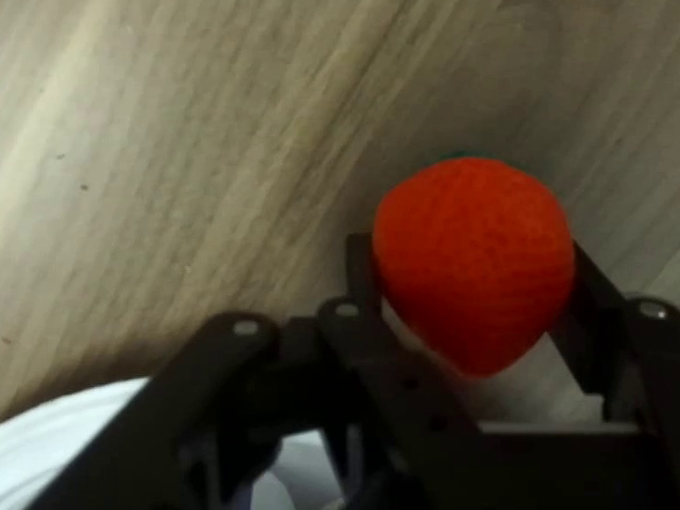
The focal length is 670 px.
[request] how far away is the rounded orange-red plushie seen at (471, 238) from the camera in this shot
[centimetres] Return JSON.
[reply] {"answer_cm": 14.0}
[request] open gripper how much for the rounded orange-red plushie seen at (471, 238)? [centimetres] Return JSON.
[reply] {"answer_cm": 4.5}
